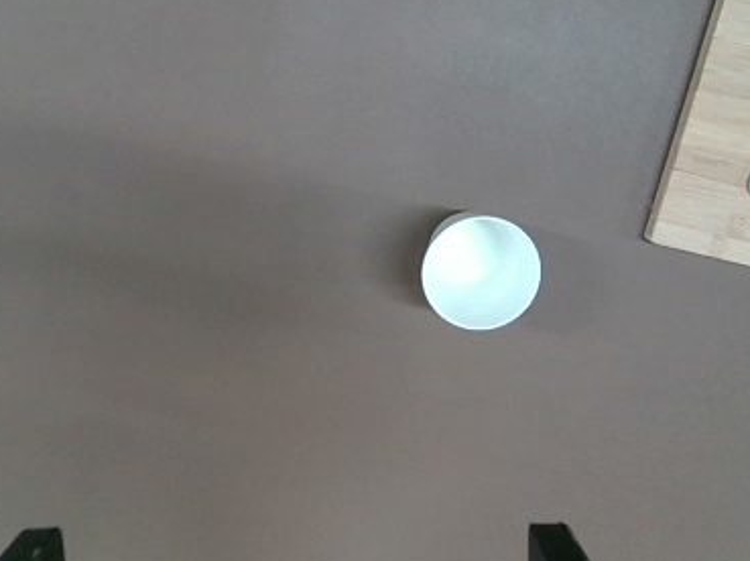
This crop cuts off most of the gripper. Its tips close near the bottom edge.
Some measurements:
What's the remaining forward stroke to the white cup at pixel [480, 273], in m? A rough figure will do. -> 0.42 m
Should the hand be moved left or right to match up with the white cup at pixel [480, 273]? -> right
